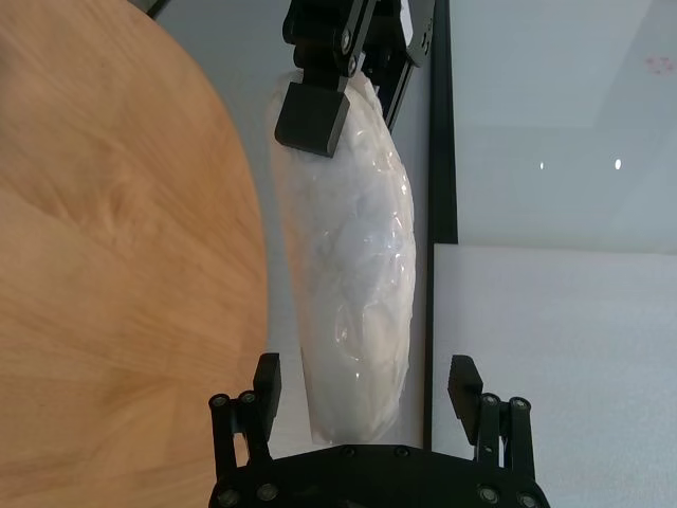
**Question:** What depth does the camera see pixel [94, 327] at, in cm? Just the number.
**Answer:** 28

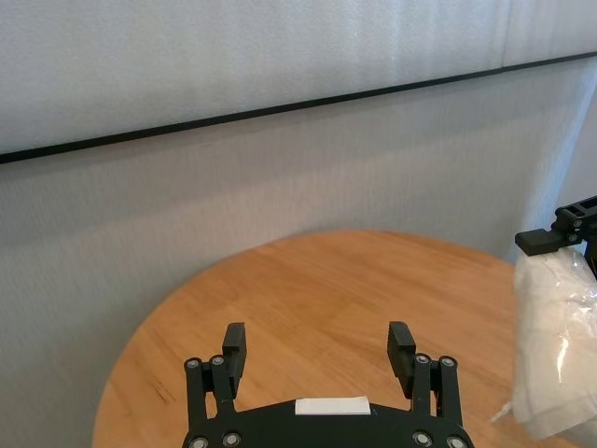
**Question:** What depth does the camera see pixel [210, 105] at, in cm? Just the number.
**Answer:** 54

